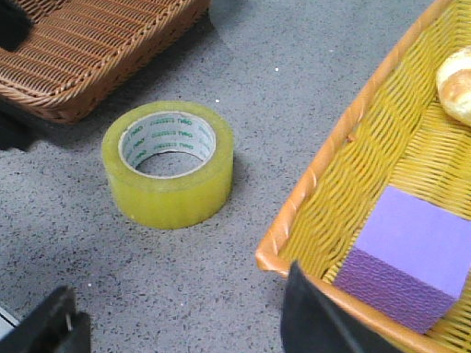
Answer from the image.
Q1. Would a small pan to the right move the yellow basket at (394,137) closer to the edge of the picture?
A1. No

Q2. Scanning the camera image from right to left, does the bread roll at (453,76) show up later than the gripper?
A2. No

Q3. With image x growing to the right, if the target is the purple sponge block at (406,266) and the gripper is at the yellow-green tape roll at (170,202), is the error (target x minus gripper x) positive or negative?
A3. Positive

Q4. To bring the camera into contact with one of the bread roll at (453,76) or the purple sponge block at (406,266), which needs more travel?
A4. The bread roll

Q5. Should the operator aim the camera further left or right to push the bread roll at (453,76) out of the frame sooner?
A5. Left

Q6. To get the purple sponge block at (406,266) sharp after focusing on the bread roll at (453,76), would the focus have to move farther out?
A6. No

